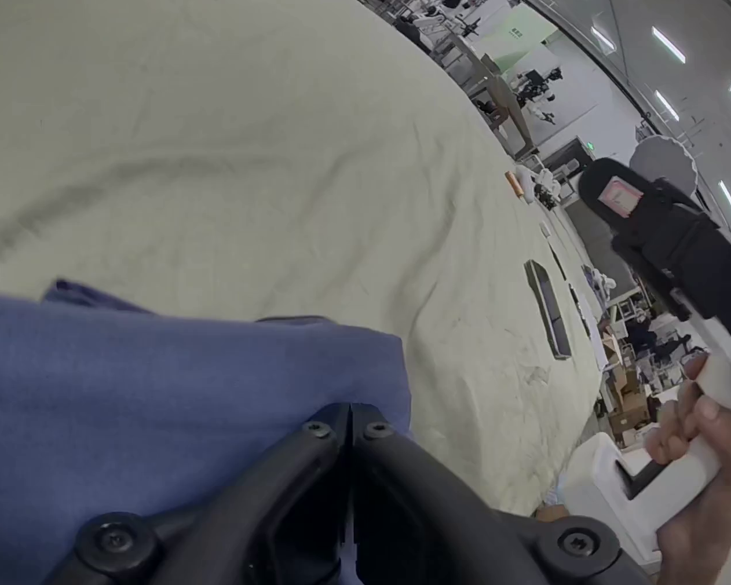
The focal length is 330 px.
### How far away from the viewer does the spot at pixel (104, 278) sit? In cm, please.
10.2 centimeters

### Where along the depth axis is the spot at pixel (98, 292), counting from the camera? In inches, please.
3.9 inches

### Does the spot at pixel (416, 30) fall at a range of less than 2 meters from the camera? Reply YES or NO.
NO

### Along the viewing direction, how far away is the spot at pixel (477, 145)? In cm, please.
65.9 centimeters

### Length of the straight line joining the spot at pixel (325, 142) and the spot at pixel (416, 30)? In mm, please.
5097 millimeters

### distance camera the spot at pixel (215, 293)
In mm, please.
137 millimeters

